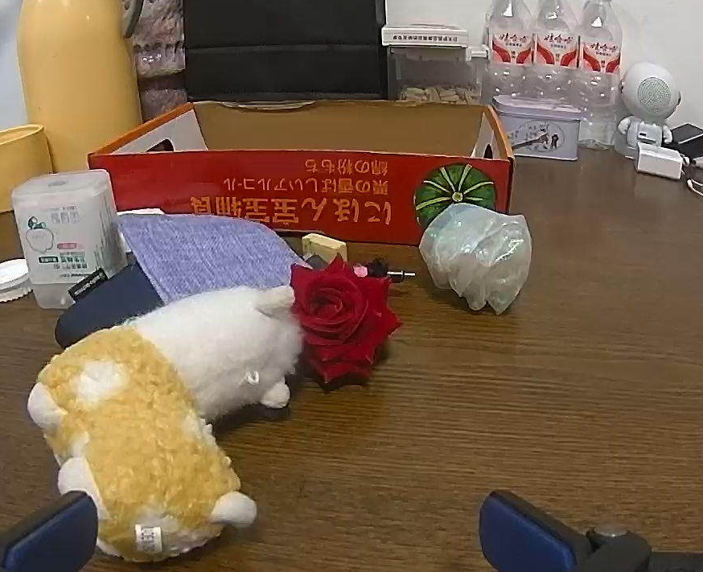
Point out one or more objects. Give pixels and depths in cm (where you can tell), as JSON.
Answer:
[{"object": "clear cotton-swab box", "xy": [66, 237]}, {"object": "open red cardboard box", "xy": [299, 181], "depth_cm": 42.7}, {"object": "purple cloth", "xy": [204, 253], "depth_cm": 34.5}, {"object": "crumpled glittery bag", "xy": [476, 257], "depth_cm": 32.5}]

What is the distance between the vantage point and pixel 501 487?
0.229 meters

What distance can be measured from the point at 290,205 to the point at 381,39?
0.974 ft

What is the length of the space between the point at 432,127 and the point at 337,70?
0.541 ft

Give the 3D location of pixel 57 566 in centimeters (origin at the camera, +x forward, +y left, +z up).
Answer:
(9.4, 5.5, -5.2)

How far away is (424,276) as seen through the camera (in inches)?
15.57

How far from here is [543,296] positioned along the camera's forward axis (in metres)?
0.373

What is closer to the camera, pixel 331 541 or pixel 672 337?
pixel 331 541

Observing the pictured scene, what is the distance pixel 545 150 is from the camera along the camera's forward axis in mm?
681

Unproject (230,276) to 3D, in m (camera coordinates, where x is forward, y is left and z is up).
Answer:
(0.330, 0.067, 0.006)

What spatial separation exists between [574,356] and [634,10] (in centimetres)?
63.0

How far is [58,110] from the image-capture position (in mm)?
592

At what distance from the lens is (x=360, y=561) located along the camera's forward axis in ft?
0.645

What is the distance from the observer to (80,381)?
0.203 metres

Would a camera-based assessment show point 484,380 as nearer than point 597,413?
No

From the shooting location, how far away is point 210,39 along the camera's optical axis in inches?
27.91

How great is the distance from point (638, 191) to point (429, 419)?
45.5 cm
